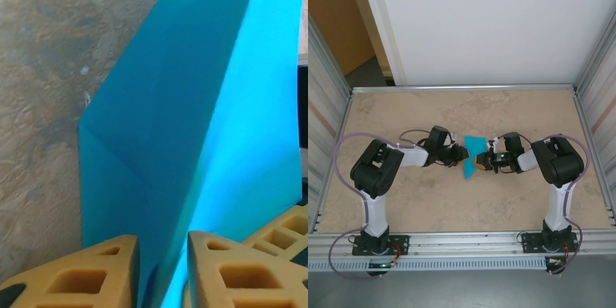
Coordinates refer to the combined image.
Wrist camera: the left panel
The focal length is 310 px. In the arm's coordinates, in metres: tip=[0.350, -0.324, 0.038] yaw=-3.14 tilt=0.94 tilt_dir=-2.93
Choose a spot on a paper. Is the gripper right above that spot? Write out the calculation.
Paper: pixel (209, 102)
Where the gripper would land: (160, 245)
Offset right in the picture ≈ 0.012 m
Offset up in the picture ≈ 0.043 m
Picture right, in the arm's axes = (cos(yaw), sin(yaw)) = (cos(-3.14), sin(-3.14)) = (-1.000, -0.002)
Picture up, in the arm's axes = (-sin(yaw), cos(yaw)) = (0.002, -1.000)
Move = offset right * picture right + offset up * picture up = 0.012 * (-1.000, -0.002) + 0.043 * (0.002, -1.000) = (-0.012, -0.043) m
New position = tip + move = (0.350, -0.324) + (-0.012, -0.043) = (0.338, -0.367) m
Distance to move = sqrt((-0.012)^2 + (-0.043)^2) = 0.045 m
Lined up (within 0.02 m)? 0.045 >= 0.02, so no
